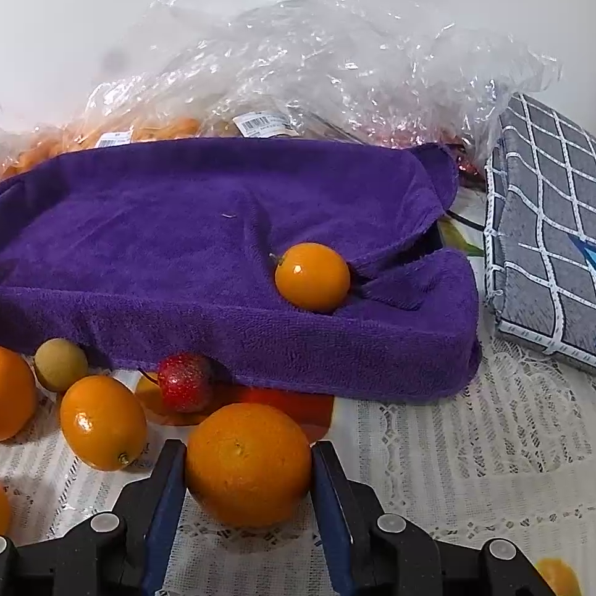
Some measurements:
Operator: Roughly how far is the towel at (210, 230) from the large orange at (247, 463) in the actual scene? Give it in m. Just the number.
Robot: 0.173
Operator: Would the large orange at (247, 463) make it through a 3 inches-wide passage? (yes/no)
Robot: yes
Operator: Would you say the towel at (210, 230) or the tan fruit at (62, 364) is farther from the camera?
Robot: towel
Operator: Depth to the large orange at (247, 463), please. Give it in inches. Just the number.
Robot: 4.0
